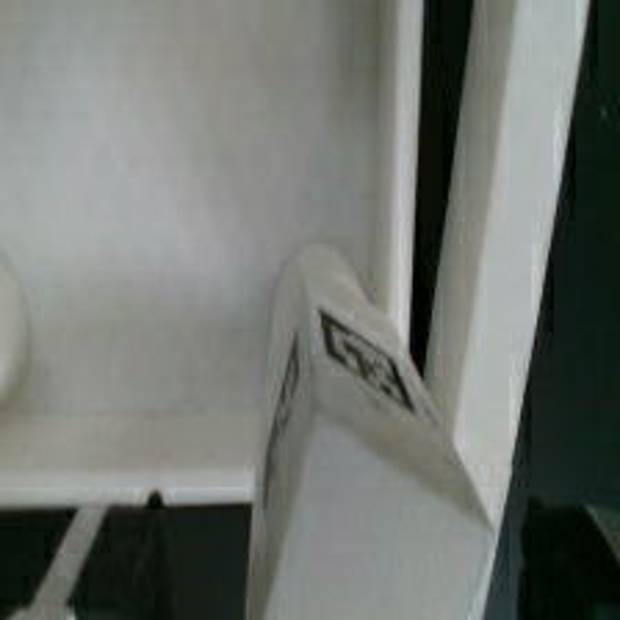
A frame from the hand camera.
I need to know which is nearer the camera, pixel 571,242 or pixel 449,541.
Pixel 449,541
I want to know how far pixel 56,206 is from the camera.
About 5.6 inches
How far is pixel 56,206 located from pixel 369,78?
About 4.1 inches
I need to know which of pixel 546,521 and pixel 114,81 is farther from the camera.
Pixel 114,81
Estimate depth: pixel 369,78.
About 5.6 inches
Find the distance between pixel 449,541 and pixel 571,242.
About 4.8 inches
